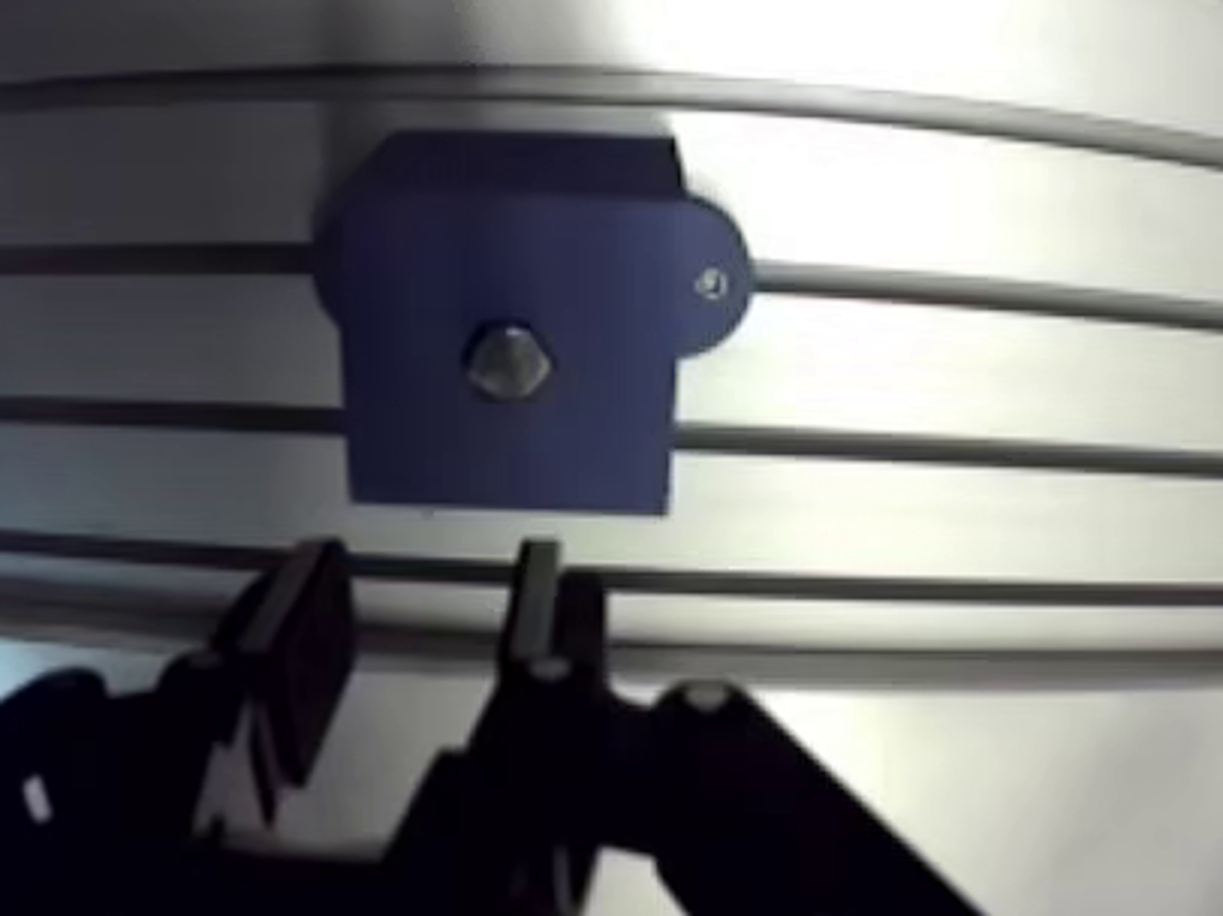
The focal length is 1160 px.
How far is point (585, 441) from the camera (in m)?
0.255
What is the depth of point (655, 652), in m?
0.370
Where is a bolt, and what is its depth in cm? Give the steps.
Pixel: (507, 351)
Endpoints: (468, 361), (549, 361)
Apparent size = 549 - 468 = 81 px
Physical size ~ 1.7 cm
Distance from the camera = focal length * physical size / apparent size = 1160 * 1.7 / 81 = 24.3 cm
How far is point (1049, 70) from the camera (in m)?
0.282
